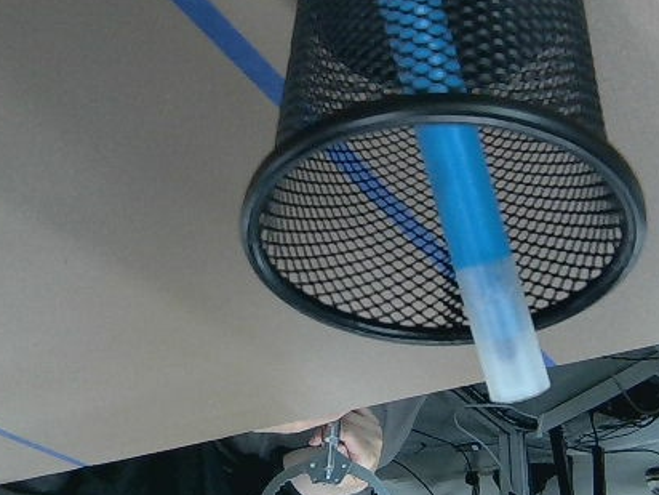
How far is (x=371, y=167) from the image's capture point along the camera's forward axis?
213 mm

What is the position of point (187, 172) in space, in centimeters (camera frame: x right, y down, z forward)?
(-5.8, -3.1, 30.7)

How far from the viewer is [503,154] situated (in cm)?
21.7

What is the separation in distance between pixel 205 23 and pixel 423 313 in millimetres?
120

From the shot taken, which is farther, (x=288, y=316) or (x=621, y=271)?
(x=288, y=316)

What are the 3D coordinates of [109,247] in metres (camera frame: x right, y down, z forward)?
(-0.105, 0.000, 0.358)

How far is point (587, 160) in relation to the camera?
0.14 meters

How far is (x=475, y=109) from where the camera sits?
12.7 cm

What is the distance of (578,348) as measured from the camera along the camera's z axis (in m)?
0.40

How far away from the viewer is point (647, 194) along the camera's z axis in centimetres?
29.4

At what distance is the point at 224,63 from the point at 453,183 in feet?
0.40

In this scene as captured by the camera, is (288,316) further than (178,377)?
No

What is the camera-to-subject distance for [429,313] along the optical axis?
20.3cm

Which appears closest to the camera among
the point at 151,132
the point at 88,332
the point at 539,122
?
the point at 539,122

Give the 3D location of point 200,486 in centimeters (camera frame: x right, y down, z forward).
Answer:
(-18.7, 34.6, 106.5)

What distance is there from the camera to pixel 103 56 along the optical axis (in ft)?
0.85

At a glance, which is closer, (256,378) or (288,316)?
(288,316)

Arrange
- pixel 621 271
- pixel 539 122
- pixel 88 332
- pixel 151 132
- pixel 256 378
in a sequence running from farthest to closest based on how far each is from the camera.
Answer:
pixel 256 378
pixel 88 332
pixel 151 132
pixel 621 271
pixel 539 122

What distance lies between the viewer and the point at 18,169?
0.32m

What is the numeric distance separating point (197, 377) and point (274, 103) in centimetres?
25.1

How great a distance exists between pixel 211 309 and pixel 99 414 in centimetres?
19.7

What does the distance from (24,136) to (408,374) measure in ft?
0.83

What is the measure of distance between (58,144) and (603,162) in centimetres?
22.9
